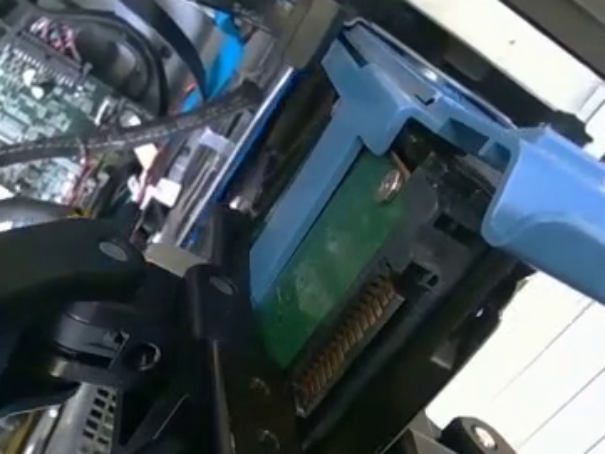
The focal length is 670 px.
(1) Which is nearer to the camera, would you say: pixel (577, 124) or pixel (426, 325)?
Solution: pixel (426, 325)
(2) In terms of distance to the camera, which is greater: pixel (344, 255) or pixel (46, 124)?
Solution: pixel (46, 124)
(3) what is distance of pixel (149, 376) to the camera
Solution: approximately 0.107 metres
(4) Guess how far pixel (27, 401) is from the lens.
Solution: approximately 0.095 metres
